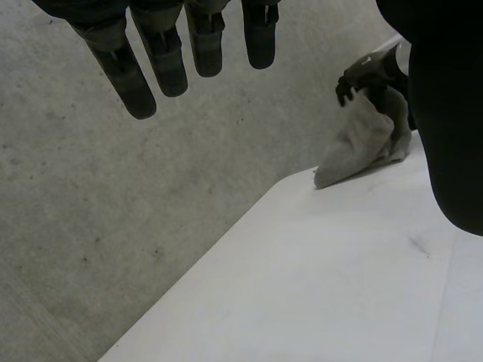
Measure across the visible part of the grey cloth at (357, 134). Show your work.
Actual size ≈ 12.6 cm
Opposite edges: (347, 105), (369, 167)
Size in the image = sqrt((369 - 347)^2 + (167 - 105)^2) = 66 px
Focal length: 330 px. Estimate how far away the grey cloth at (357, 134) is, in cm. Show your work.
Distance from the camera = focal length * actual size / size in the image = 330 * 12.6 / 66 = 63.0 cm
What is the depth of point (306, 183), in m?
0.801
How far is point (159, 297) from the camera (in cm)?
66.3
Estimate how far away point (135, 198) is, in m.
0.676
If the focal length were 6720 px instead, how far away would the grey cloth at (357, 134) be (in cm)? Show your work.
Distance from the camera = focal length * actual size / size in the image = 6720 * 12.6 / 66 = 1282.9 cm
